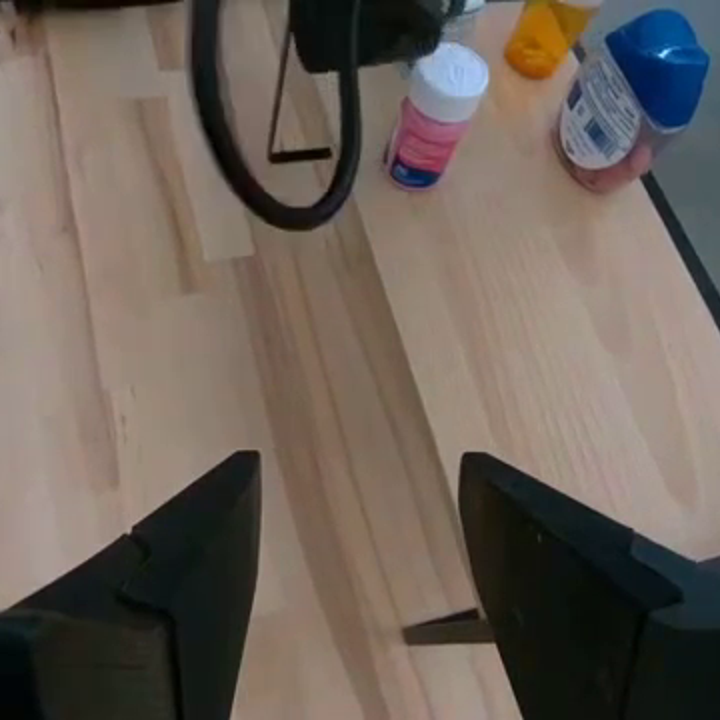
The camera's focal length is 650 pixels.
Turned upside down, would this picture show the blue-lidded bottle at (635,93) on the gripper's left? yes
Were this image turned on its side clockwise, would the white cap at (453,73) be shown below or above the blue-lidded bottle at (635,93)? above
